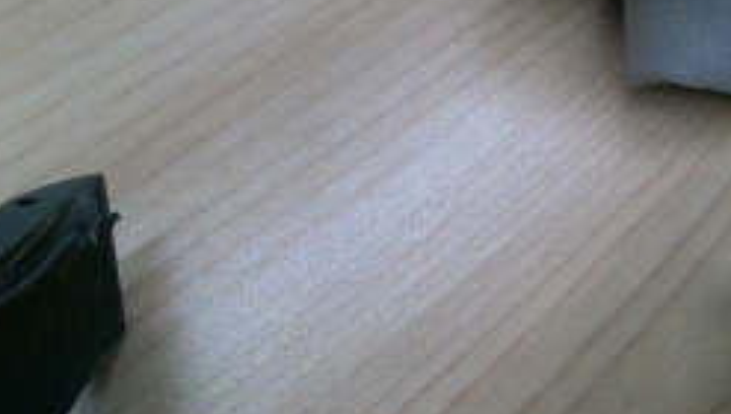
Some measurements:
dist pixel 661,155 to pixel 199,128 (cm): 8
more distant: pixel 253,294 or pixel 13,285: pixel 253,294
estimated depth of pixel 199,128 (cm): 11
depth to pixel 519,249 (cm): 10
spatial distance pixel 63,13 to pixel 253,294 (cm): 7
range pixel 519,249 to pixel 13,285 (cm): 7
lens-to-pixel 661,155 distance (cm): 11
